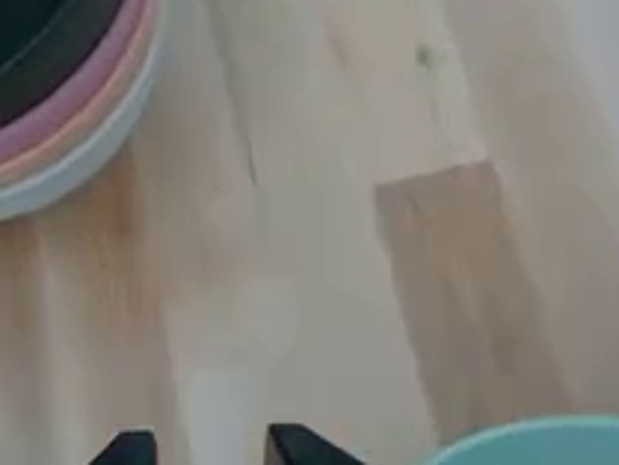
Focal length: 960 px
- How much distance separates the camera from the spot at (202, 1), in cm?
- Looks like 41.1 cm.
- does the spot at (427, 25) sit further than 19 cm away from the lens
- yes
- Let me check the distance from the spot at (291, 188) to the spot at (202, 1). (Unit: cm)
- 9.3 cm
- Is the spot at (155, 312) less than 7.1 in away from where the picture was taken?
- no
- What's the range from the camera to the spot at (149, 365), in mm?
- Estimated at 357 mm.
